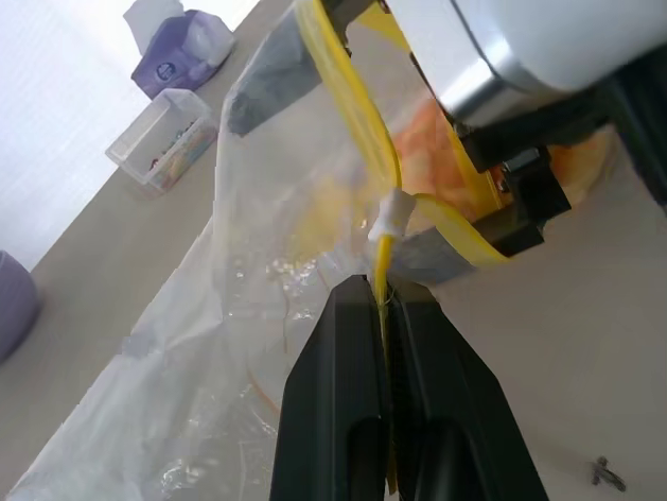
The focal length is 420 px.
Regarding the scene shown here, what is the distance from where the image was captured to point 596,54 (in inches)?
2.79

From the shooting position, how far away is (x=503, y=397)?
0.210 ft

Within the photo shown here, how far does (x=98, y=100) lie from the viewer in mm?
786

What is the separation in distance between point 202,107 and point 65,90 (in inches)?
18.97

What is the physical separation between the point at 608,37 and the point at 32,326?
0.539 m

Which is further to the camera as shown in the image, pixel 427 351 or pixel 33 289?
pixel 33 289

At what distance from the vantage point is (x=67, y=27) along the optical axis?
0.738 meters

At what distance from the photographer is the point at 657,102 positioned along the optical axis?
0.260ft

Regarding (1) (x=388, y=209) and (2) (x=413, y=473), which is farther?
(1) (x=388, y=209)

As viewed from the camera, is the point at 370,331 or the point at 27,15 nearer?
the point at 370,331

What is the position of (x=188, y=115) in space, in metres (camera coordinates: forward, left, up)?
(0.504, 0.174, 0.162)

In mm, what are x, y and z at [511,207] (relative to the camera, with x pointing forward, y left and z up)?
(142, -60, 14)

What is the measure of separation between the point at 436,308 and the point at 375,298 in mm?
12

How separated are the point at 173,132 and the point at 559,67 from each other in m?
0.512

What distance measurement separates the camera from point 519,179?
5.09 inches

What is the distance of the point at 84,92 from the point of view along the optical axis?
77.2 centimetres

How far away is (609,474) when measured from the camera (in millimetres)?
118

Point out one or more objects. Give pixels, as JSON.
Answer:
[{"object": "orange snack", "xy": [427, 149]}]
